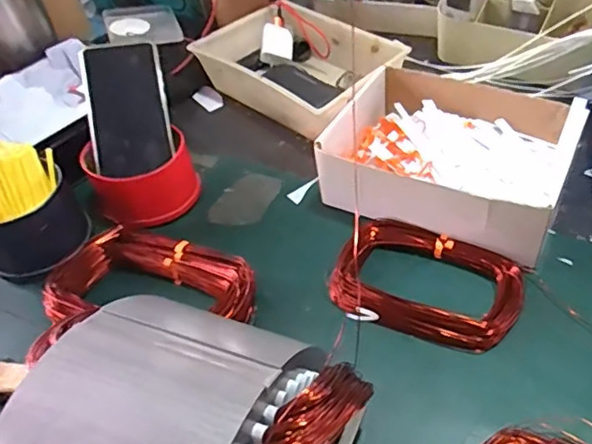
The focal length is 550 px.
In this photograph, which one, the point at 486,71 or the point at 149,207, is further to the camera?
the point at 486,71

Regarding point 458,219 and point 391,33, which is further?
point 391,33

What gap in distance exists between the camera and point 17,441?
241 mm

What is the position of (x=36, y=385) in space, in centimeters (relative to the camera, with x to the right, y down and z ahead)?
(-11.0, 7.2, 25.5)

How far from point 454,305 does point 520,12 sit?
44.1 cm

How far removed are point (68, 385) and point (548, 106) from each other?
0.537m

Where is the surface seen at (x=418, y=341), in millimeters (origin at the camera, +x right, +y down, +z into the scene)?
(110, 107, 470)

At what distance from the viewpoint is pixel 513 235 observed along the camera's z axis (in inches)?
19.29

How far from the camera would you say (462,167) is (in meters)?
0.562

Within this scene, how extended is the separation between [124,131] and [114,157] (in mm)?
31

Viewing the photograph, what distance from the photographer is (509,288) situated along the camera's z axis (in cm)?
46.8

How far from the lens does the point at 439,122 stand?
612 millimetres

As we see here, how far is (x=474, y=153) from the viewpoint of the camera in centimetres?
57.7

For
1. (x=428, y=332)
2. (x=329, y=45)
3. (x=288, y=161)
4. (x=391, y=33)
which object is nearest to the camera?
(x=428, y=332)

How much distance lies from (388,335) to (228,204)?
24.8 centimetres

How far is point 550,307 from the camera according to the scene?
46.9cm

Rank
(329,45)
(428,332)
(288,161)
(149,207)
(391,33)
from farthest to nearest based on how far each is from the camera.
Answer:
(391,33) > (329,45) > (288,161) > (149,207) > (428,332)

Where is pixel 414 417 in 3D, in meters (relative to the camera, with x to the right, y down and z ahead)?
(0.097, 0.160, 0.426)

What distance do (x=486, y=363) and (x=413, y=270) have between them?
4.75 inches

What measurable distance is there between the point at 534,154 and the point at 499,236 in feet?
0.420

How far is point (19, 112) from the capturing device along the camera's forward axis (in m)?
0.729

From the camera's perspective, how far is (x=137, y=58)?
0.632 metres

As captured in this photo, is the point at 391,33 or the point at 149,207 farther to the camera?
the point at 391,33
